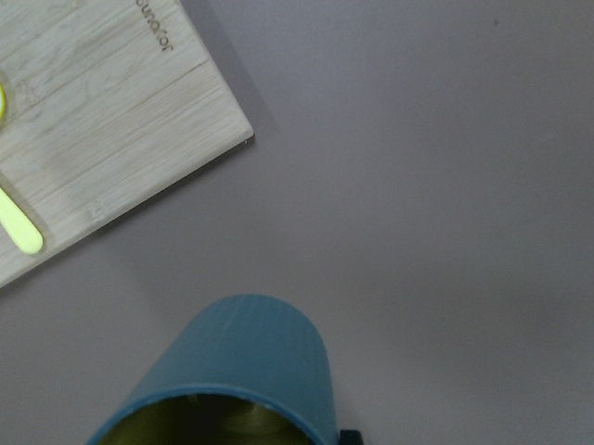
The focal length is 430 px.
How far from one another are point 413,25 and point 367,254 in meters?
0.179

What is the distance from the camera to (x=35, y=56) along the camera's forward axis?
343mm

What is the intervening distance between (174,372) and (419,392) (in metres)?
0.268

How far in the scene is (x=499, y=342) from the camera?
13.37 inches

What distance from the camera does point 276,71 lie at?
34.0cm

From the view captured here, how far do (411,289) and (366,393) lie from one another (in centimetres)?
9.5

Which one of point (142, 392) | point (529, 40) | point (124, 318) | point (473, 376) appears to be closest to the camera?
point (142, 392)

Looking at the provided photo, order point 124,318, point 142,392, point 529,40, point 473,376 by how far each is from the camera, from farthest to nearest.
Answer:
point 124,318, point 473,376, point 529,40, point 142,392

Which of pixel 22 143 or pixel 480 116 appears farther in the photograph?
pixel 22 143

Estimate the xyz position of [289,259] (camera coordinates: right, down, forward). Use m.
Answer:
(-0.007, 0.031, 0.353)

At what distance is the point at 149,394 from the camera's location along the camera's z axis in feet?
0.429

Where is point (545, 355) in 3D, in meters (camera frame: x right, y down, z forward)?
(0.194, 0.106, 0.336)

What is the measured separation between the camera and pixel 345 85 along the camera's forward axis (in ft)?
1.098

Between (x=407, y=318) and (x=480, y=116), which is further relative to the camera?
(x=407, y=318)

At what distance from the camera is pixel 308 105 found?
33.9 centimetres

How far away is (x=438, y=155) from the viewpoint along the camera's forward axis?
332 mm

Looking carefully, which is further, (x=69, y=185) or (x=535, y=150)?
(x=69, y=185)

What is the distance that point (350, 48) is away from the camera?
0.332m

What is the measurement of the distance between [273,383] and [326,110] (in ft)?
0.807

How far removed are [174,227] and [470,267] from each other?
24.3cm

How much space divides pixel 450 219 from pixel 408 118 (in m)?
0.085

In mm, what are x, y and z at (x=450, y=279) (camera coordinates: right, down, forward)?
(121, 46, 340)

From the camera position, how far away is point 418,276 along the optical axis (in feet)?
1.123
